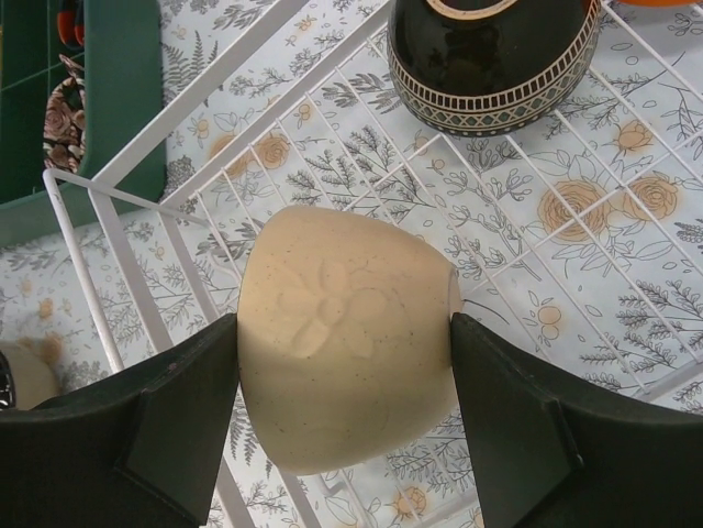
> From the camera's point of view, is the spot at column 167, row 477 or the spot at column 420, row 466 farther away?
spot at column 420, row 466
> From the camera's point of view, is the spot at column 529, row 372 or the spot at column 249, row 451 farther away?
spot at column 249, row 451
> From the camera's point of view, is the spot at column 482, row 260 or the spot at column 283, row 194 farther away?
spot at column 283, row 194
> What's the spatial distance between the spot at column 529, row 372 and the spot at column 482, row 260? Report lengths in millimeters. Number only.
190
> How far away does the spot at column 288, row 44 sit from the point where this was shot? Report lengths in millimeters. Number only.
348
